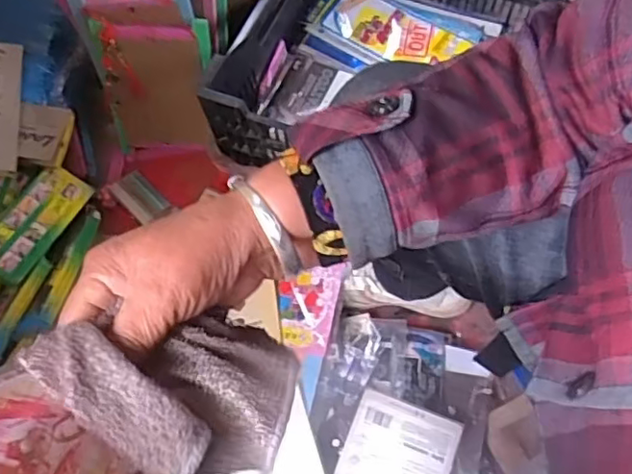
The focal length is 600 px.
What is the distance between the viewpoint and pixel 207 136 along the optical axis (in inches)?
36.04

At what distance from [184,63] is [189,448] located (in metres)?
0.662

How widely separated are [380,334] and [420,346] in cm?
5.5

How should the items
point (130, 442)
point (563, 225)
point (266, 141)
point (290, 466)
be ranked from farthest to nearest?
point (266, 141), point (290, 466), point (563, 225), point (130, 442)

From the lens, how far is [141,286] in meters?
0.288

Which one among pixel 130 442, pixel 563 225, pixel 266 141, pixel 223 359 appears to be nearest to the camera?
pixel 130 442

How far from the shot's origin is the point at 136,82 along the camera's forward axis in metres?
0.855

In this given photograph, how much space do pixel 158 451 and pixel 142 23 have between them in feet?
2.195

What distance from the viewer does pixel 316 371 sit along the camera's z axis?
756 millimetres

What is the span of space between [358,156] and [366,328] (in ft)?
1.713

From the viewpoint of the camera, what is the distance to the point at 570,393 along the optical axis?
297 millimetres

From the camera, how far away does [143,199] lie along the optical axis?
917 mm

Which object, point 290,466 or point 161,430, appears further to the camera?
point 290,466

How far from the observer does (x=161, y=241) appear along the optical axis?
0.961 feet

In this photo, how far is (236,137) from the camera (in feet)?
2.823

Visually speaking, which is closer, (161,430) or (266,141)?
(161,430)

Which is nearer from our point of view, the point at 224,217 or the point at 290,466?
the point at 224,217

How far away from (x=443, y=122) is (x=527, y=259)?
0.156m

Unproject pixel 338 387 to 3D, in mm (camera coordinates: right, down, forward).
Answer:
(28, 188, 753)

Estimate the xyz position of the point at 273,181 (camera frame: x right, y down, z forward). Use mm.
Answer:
(-22, -29, 316)

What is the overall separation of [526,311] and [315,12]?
0.713m

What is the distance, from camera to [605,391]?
10.82 inches

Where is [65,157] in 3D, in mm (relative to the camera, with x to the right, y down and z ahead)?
(-357, -114, 861)
